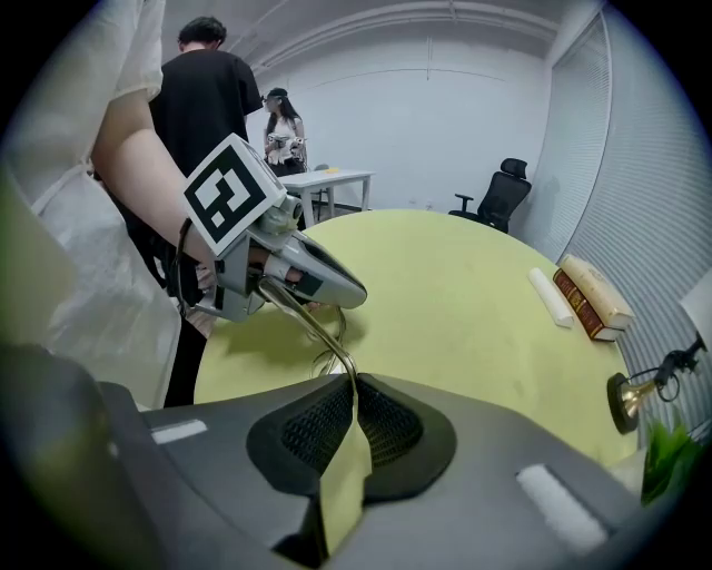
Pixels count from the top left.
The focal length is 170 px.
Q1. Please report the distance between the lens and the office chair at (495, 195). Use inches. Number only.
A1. 55.8

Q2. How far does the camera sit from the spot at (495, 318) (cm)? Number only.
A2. 22.9

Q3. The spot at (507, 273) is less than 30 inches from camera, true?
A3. yes

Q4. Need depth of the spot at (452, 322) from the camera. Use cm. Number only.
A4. 22.6

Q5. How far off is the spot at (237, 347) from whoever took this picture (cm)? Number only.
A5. 19.1

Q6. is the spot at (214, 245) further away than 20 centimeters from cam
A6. no

